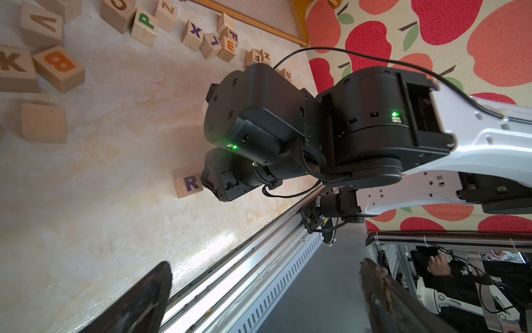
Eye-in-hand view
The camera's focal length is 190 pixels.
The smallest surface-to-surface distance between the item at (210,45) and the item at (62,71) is 20.5 centimeters.
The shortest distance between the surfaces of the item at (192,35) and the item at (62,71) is 17.6 centimeters.
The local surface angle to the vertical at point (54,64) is 87 deg.
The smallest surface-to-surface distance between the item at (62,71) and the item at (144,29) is 10.2 centimeters.
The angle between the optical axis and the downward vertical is 47 deg.
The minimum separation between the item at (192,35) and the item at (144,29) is 5.0 centimeters.
